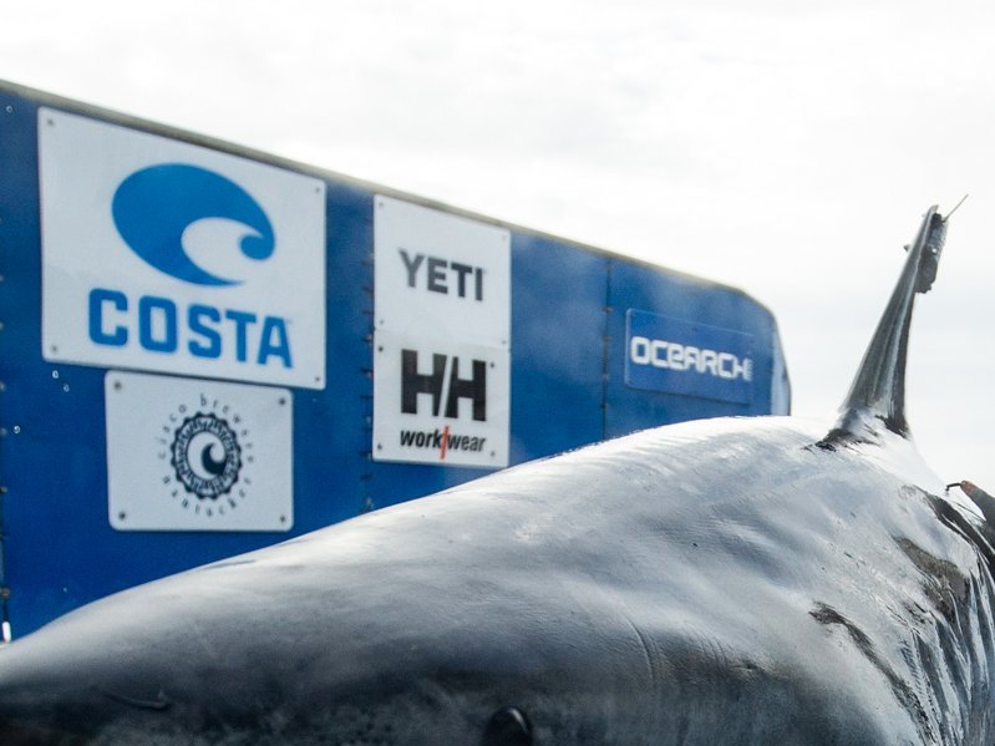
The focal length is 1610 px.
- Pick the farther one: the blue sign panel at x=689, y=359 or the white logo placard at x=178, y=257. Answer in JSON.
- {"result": "blue sign panel"}
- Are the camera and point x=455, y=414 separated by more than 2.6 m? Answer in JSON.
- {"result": true}
